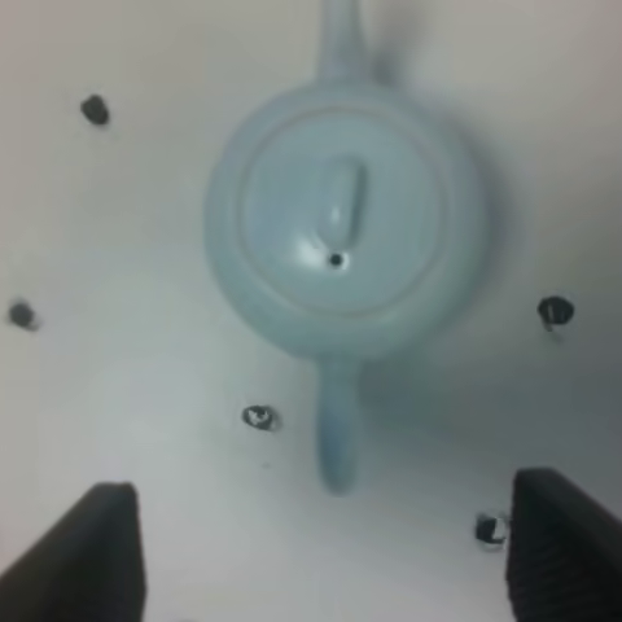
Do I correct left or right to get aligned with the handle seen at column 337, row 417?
Going by the photo, right.
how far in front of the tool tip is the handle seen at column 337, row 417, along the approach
Around 12 cm to go.
